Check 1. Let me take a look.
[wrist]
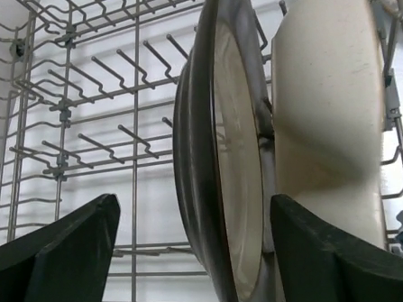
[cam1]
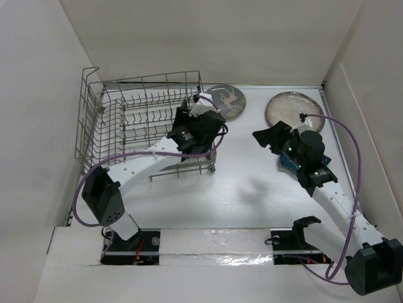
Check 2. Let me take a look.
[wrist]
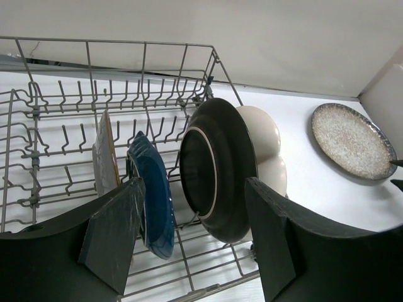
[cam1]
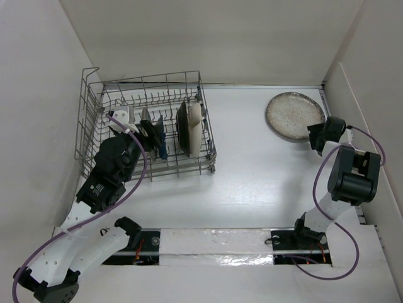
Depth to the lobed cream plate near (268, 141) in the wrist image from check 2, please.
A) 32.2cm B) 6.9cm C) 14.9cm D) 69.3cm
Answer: A
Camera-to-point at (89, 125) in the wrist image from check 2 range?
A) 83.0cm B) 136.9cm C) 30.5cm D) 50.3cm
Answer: D
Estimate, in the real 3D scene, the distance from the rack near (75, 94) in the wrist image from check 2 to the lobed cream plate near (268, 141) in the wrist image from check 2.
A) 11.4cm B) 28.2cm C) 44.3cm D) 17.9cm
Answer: C
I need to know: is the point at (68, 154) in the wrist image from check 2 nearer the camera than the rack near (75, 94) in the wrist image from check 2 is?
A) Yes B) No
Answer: A
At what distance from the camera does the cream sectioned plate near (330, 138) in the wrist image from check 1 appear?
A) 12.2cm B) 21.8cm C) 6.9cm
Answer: A
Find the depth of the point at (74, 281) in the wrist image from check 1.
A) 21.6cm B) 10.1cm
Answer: B
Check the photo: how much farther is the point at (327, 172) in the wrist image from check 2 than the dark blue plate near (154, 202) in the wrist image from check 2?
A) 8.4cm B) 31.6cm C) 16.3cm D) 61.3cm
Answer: B
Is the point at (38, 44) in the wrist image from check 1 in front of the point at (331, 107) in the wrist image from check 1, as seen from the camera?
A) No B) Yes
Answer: A
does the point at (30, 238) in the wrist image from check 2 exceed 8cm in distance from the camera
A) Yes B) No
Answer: B
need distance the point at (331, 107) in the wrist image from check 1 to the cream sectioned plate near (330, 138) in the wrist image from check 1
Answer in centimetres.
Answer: 1.1cm
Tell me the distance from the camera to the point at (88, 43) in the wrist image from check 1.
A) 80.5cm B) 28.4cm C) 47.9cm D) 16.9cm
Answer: C
